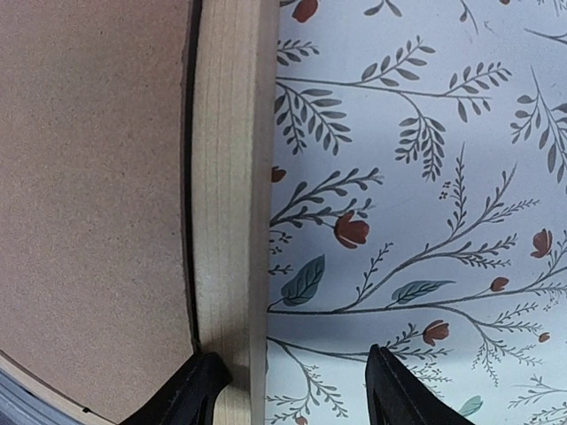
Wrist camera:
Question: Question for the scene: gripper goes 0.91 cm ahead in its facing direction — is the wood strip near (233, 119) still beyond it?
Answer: Yes.

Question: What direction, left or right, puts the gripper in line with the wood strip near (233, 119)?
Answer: It's left for the wood strip near (233, 119).

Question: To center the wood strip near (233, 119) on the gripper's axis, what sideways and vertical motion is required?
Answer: It's 1.5 cm to the left and 7.6 cm up.

